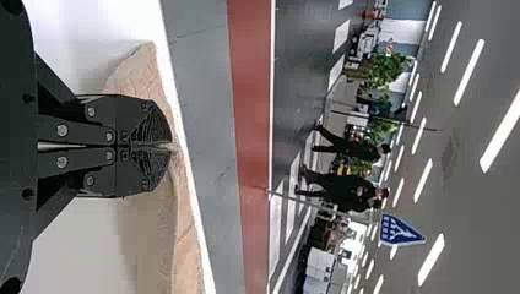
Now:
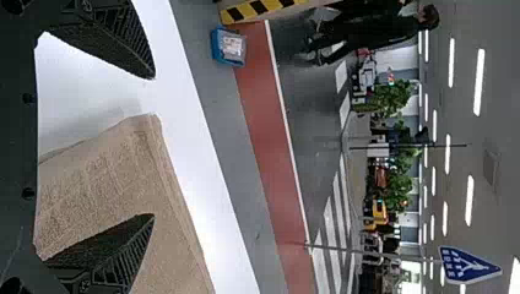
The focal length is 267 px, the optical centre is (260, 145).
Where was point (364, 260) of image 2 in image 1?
[319, 214]
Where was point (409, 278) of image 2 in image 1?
[353, 237]
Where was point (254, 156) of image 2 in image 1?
[232, 98]
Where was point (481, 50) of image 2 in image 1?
[481, 42]
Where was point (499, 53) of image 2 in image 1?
[496, 47]
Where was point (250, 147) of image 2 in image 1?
[230, 89]
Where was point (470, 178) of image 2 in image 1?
[430, 161]
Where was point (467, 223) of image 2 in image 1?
[414, 200]
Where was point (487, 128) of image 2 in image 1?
[461, 119]
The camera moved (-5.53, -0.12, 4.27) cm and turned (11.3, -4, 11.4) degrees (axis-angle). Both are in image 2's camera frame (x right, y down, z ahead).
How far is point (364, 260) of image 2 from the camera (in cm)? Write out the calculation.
In image 1: (319, 214)
Lens distortion: small
With the camera's turn undone = (319, 214) rotated by (-11.3, 4, -11.4) degrees = (363, 259)
Parallax in x = 363 - 364 = -1 px, too small to triangulate
Depth by eye ≈ 841.2 cm
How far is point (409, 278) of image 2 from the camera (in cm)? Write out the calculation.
In image 1: (353, 237)
Lens distortion: small
With the camera's turn undone = (353, 237) rotated by (-11.3, 4, -11.4) degrees = (408, 279)
Parallax in x = 408 - 409 = -1 px, too small to triangulate
Depth by eye ≈ 861.0 cm
